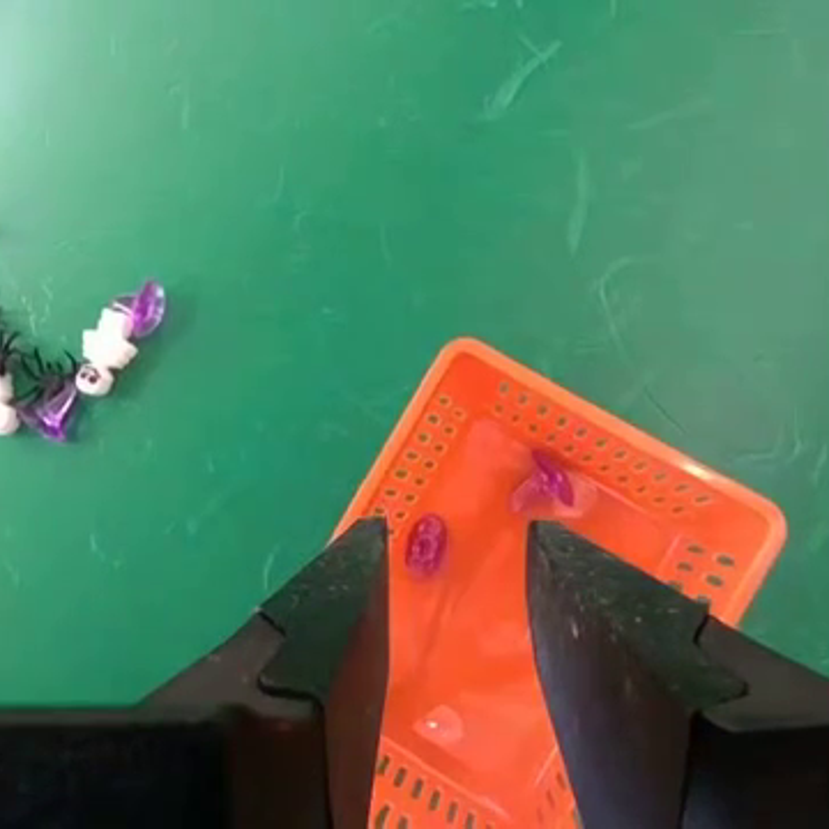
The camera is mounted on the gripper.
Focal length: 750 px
Relative to where the gripper currently aims, the orange perforated plastic tray at <468, 772> lies 18mm to the right and 157mm down.
Right now, the small purple trinket at <427, 530> is 168mm from the gripper tips.
Counting only the direction the gripper points, the orange perforated plastic tray at <468, 772> is ahead of the jaw tips by 114mm.
